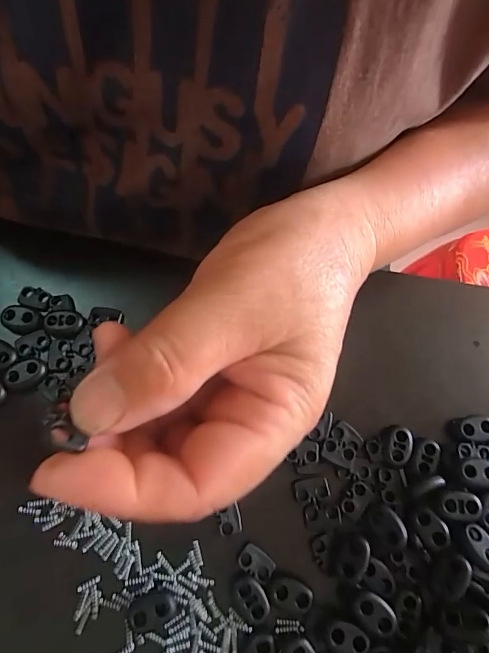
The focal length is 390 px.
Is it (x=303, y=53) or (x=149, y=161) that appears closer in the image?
(x=303, y=53)

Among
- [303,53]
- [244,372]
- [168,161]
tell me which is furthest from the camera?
[168,161]

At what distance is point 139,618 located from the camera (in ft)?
0.59

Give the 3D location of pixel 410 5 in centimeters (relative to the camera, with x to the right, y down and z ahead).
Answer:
(5.6, -10.9, 13.4)

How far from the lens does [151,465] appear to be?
106 mm

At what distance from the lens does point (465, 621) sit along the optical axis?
177mm

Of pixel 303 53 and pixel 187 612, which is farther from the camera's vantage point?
pixel 187 612

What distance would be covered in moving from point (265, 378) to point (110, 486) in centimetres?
5.0

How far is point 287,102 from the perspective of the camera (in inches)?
5.97

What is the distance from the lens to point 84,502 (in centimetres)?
9.9

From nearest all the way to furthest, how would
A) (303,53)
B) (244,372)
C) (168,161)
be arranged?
(244,372)
(303,53)
(168,161)

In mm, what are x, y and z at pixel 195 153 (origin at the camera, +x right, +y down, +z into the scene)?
(-22, -76, 172)

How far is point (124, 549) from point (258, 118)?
206 mm

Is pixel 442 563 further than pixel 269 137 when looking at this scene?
Yes

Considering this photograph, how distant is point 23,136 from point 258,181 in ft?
0.36

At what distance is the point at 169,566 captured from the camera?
0.19 m

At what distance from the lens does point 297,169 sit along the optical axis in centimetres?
17.3

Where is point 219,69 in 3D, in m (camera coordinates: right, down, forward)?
(-0.010, -0.098, 0.150)

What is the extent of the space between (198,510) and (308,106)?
0.483 ft

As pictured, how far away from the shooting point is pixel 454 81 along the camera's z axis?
6.78 inches

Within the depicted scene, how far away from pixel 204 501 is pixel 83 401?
4.4 cm

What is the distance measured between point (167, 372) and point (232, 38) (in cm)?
12.3

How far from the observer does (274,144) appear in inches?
6.43
